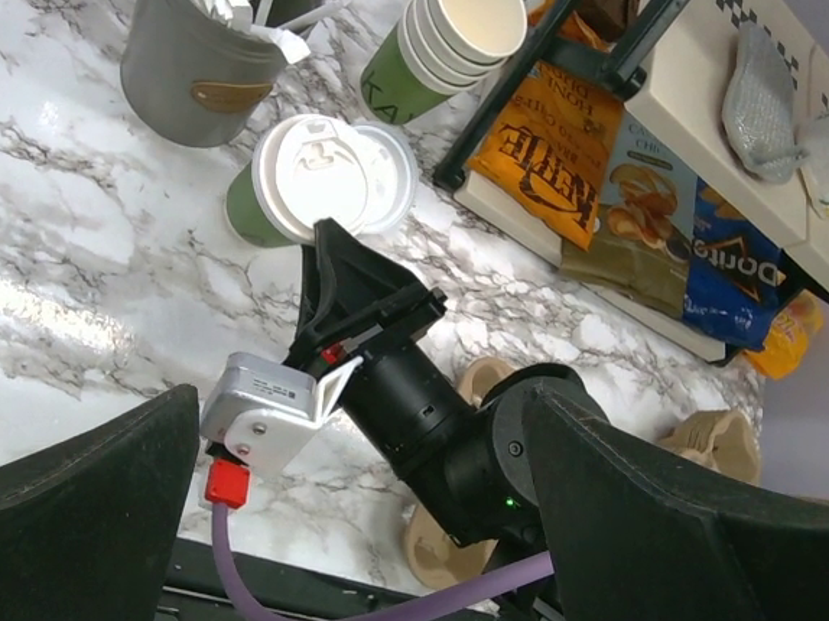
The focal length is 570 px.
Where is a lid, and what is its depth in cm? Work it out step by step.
Position in the image: (392, 169)
Edge pixels: (384, 126), (393, 226)
Span in pixels = √((393 - 384)² + (226 - 126)²) = 100 px
True span ≈ 8.6 cm
Distance = focal length · true span / span in pixels = 570 · 8.6 / 100 = 49.0 cm
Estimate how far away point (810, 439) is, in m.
0.840
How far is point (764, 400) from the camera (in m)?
0.912
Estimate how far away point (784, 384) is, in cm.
89.9
